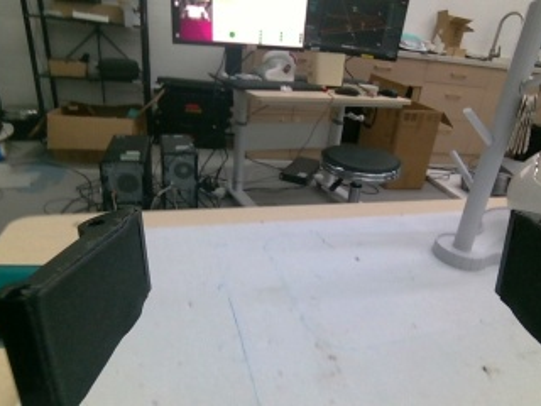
**Question:** Say the depth of the spot at (203, 129). Answer in meters.
**Answer:** 2.90 metres

**Question:** Distance of the spot at (354, 76) from the lens? Answer in meters.
**Answer:** 2.56 metres

**Question:** From where this photo was taken, how far away is the spot at (325, 242)? Answer in meters.
**Answer:** 0.42 metres

**Question:** What's the camera's distance to the spot at (249, 303)? Answer in meters.
**Answer:** 0.31 metres

**Question:** depth from camera for the spot at (124, 107)
Answer in meters.
**Answer:** 2.60 metres

